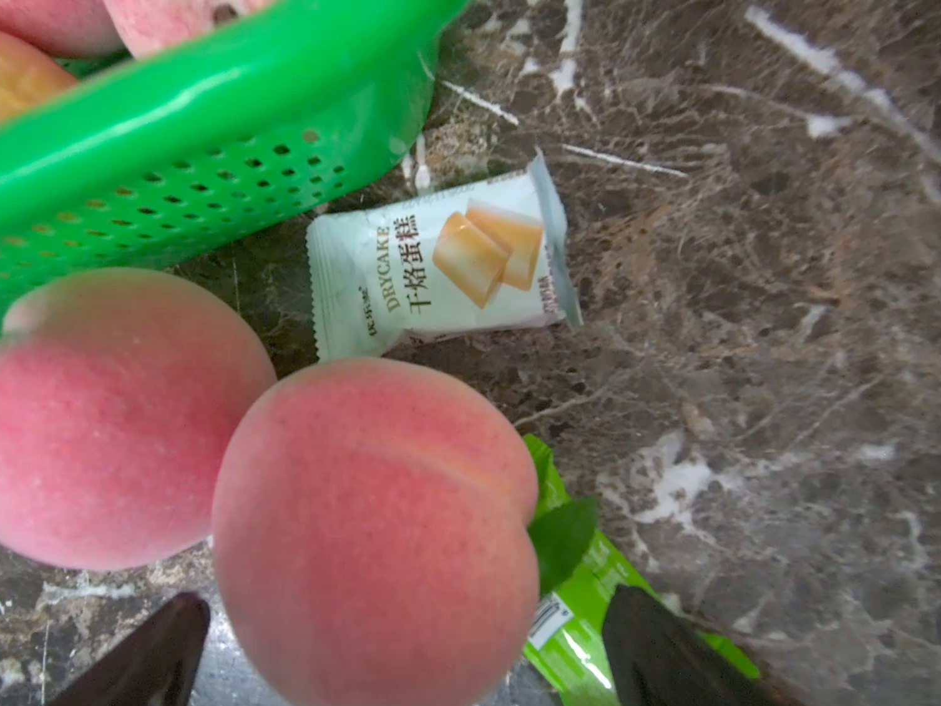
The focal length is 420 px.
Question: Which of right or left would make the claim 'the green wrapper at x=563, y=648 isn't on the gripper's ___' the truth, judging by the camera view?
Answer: Left.

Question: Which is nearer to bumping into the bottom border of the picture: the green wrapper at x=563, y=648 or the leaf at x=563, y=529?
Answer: The green wrapper.

